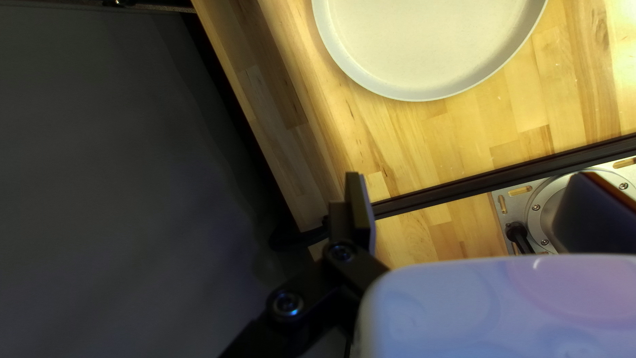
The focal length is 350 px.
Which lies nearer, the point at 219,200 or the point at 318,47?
the point at 318,47

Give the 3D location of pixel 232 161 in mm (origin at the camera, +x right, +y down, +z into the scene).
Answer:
(-156, -44, 634)

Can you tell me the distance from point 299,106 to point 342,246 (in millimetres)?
396

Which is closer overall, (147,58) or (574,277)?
(574,277)

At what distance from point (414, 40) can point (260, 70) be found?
0.199m

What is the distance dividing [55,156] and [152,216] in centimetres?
12.2

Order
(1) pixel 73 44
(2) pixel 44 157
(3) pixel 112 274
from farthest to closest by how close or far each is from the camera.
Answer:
(1) pixel 73 44
(3) pixel 112 274
(2) pixel 44 157

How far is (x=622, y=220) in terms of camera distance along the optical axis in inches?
4.58

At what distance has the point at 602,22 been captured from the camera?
373 millimetres

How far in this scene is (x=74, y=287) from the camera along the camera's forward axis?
32.6cm

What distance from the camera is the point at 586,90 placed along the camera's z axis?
401 millimetres

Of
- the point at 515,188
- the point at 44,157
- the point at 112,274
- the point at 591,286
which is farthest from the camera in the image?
the point at 515,188

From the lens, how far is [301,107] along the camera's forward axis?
1.568 feet

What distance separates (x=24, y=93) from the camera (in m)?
0.336

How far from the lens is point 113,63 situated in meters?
0.447

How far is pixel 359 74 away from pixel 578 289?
1.311ft

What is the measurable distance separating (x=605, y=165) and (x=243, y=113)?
18.31 inches

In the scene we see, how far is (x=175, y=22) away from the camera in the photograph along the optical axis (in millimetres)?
601

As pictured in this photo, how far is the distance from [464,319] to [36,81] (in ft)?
1.440

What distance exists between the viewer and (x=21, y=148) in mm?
319

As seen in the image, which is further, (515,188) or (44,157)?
(515,188)

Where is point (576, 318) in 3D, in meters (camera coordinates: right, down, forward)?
(0.047, 0.024, 0.064)

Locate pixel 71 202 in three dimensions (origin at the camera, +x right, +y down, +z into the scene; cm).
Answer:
(-24.4, 1.6, 34.7)
